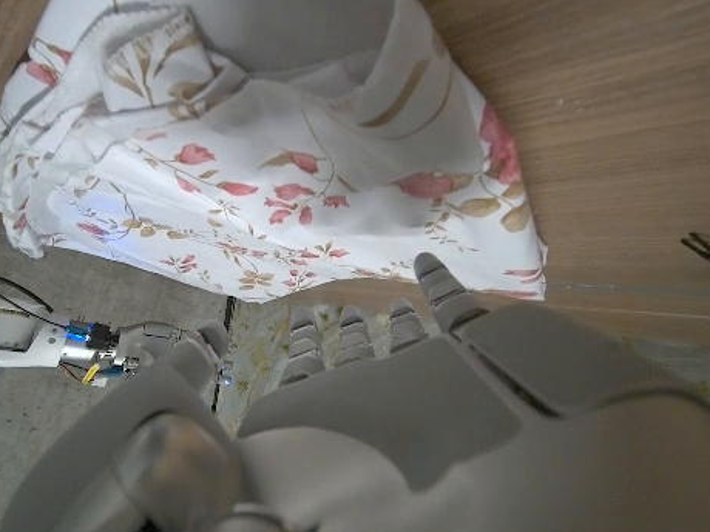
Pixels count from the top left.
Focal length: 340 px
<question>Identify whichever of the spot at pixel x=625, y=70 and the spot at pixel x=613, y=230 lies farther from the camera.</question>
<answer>spot at pixel x=613, y=230</answer>
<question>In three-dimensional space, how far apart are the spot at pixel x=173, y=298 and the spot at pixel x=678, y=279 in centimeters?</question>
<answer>104.6</answer>
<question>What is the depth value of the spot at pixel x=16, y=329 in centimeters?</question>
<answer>38.4</answer>
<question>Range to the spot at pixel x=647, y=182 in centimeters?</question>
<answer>24.4</answer>
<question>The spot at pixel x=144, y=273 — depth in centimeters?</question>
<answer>91.4</answer>
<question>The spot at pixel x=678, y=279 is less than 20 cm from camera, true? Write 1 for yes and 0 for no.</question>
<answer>0</answer>
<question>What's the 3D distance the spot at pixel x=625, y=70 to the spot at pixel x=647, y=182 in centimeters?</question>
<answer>9.8</answer>
